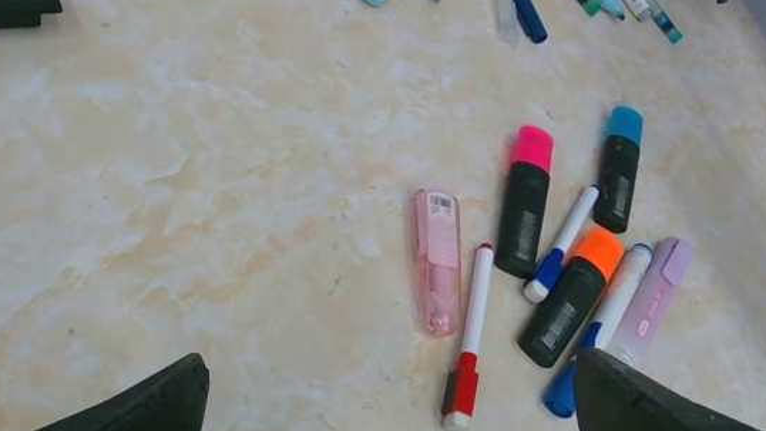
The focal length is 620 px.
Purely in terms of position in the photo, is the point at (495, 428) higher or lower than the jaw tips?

Lower

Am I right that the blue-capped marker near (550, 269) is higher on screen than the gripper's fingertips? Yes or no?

Yes

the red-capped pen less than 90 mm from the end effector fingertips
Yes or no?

No

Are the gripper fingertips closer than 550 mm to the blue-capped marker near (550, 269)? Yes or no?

Yes

